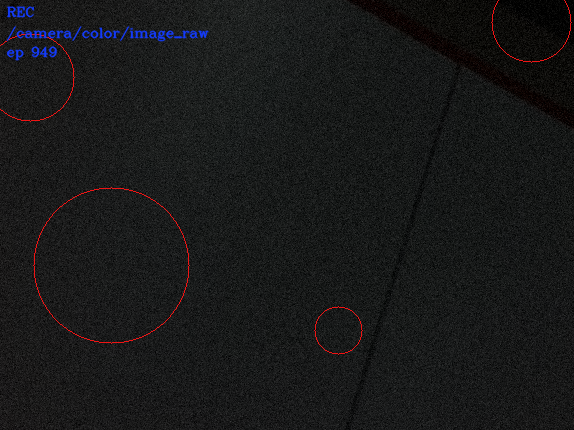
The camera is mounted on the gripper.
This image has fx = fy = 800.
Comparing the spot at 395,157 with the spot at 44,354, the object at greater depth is the spot at 395,157.
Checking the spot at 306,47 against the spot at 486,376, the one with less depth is the spot at 486,376.
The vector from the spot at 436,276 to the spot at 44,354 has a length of 13.8in.
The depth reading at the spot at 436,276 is 28.4in.
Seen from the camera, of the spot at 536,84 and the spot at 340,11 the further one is the spot at 536,84.
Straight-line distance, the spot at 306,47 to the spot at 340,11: 3.2in.
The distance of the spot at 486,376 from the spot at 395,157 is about 8.9in.
